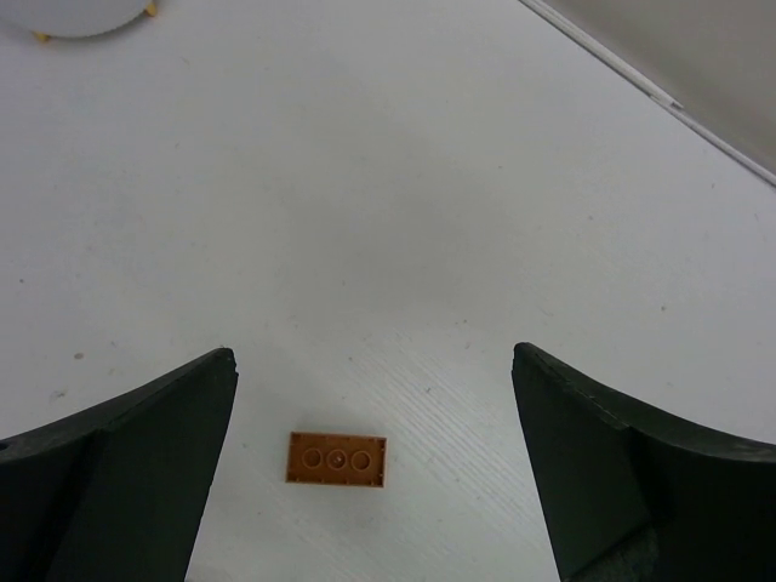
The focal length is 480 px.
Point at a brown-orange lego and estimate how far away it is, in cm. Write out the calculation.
Position in the image: (327, 460)
Opposite edges: (288, 457), (383, 462)
Span in the image = √((383 − 288)² + (462 − 457)²) = 95 px
Real span ≈ 6.2 cm
Depth = focal length × real span / span in the image = 480 × 6.2 / 95 = 31.3 cm
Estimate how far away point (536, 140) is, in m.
0.41
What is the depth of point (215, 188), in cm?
36.8
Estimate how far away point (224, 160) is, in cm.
37.6
